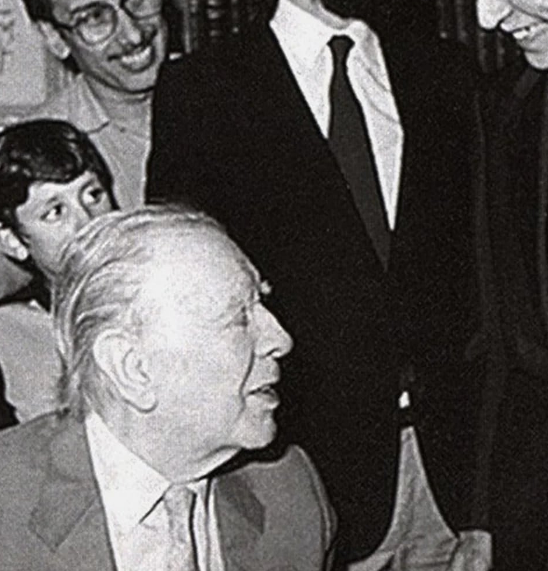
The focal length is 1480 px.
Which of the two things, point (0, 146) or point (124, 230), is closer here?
point (124, 230)

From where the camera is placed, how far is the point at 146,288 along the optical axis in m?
1.48

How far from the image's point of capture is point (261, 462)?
161cm

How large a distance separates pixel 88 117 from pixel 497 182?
110 centimetres

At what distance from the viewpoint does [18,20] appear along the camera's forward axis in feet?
12.3

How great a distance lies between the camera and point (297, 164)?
2.24 m

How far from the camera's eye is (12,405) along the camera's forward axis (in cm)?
250

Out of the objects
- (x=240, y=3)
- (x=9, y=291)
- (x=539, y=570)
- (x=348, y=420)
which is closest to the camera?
(x=539, y=570)

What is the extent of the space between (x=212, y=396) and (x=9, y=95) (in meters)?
2.42

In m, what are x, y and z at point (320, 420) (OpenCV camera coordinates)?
(0.07, 0.20, 2.20)

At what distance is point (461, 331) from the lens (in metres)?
2.17

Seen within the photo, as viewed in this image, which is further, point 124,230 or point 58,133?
point 58,133

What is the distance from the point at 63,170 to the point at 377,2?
1.97 ft

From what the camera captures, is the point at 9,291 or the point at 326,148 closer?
the point at 326,148

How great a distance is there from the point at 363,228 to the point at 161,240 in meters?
0.79

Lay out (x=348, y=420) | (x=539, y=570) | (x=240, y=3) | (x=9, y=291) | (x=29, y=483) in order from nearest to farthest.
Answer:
(x=29, y=483)
(x=539, y=570)
(x=348, y=420)
(x=9, y=291)
(x=240, y=3)

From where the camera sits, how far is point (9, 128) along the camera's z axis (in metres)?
2.55

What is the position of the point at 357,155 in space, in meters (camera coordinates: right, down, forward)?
(0.13, -0.20, 2.29)

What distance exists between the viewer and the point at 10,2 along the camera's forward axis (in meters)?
3.75

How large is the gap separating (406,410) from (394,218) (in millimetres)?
295

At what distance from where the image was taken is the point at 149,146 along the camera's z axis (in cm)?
264

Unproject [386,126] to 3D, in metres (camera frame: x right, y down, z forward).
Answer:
(0.18, -0.25, 2.34)

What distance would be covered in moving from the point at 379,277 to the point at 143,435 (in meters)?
0.80
